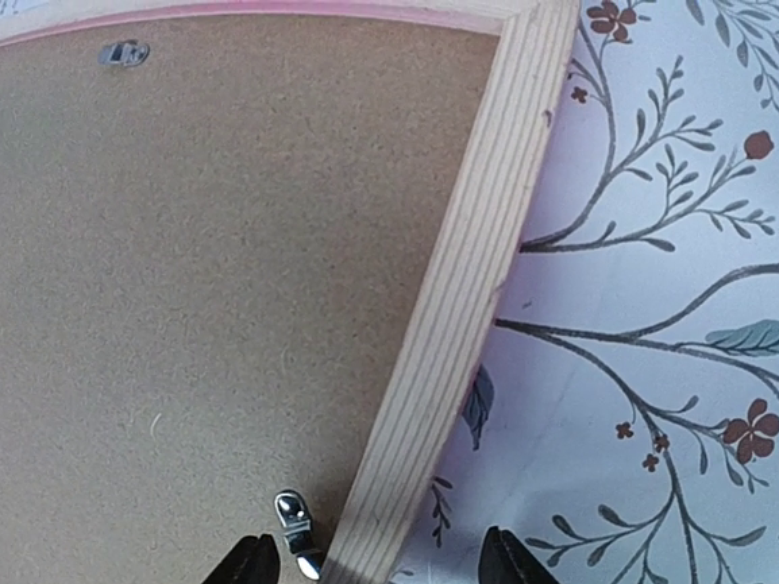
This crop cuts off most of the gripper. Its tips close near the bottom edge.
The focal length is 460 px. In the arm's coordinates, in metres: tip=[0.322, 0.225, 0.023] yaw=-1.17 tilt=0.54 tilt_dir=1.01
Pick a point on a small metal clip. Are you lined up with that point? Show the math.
Small metal clip: pixel (290, 506)
Where the gripper would land: (380, 549)
Gap right in the picture ≈ -0.024 m
Gap up in the picture ≈ 0.008 m
Picture right, in the arm's axes = (cos(yaw), sin(yaw)) = (cos(-1.17), sin(-1.17)) = (0.390, -0.921)
Picture up, in the arm's axes = (-sin(yaw), cos(yaw)) = (0.921, 0.390)
Move = gap right * picture right + gap up * picture up = -0.024 * (0.390, -0.921) + 0.008 * (0.921, 0.390) = (-0.002, 0.025) m
Goal = tip + move = (0.322, 0.225) + (-0.002, 0.025) = (0.320, 0.250) m
Length of the move = sqrt((-0.002)^2 + 0.025^2) = 0.025 m
Lined up (within 0.02 m)? 0.025 >= 0.02, so no
